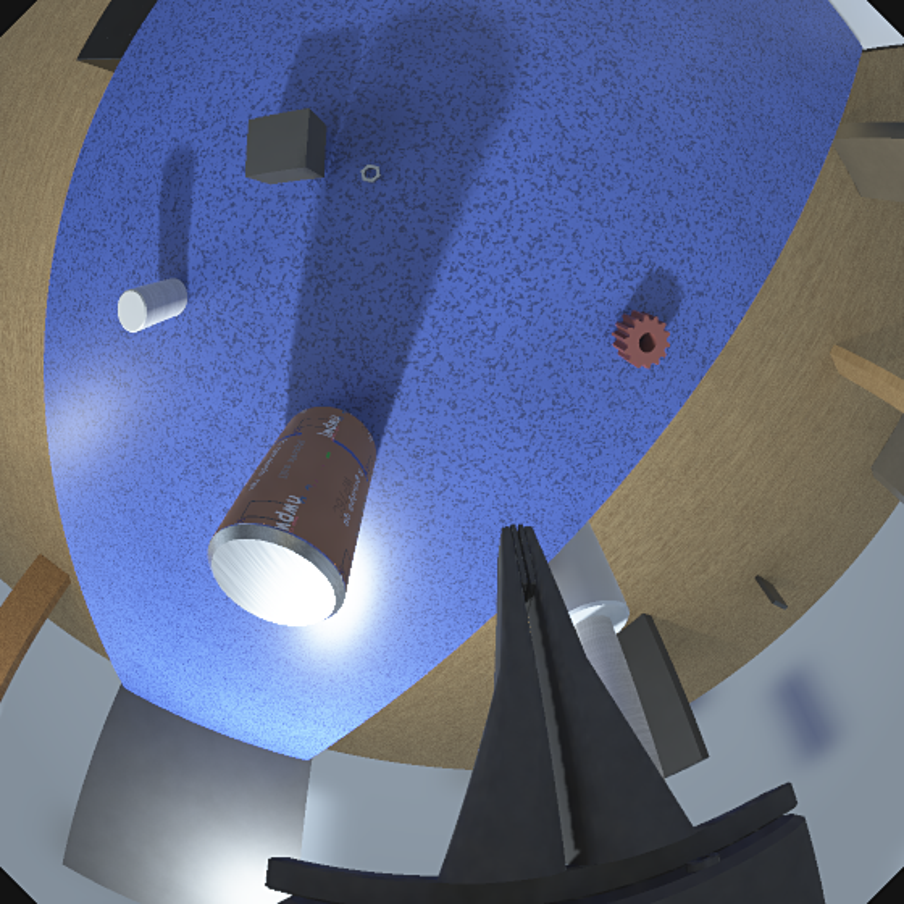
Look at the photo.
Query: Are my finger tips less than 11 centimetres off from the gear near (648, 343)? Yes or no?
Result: no
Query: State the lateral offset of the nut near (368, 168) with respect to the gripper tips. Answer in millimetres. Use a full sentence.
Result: The lateral move that lines the hand up with the nut near (368, 168) is 59 millimetres to the left.
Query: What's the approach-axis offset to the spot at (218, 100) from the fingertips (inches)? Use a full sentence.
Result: Only counting the approach direction, the spot at (218, 100) is forward of the fingertip plane by 5.9 inches.
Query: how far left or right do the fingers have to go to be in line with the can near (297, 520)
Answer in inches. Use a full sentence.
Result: Centering the tool tip on the can near (297, 520) calls for a sideways translation of 3.0 inches to the left.
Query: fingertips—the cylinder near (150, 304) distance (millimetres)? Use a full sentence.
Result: Right now, the cylinder near (150, 304) is 220 millimetres from the gripper tips.
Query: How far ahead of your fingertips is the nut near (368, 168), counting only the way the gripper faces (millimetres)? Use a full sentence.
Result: The approach-axis offset between the TCP and the nut near (368, 168) is 148 millimetres.
